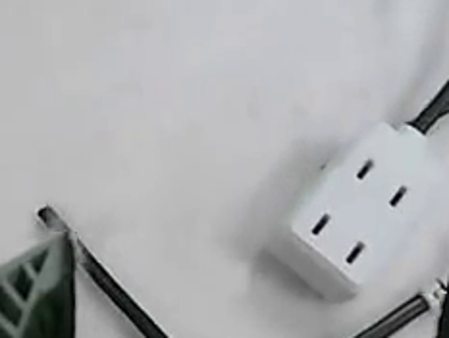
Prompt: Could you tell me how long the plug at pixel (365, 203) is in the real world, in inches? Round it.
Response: 2 inches

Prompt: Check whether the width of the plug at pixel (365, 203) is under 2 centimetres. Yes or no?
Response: no

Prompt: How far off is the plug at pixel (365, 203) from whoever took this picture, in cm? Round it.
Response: 26 centimetres

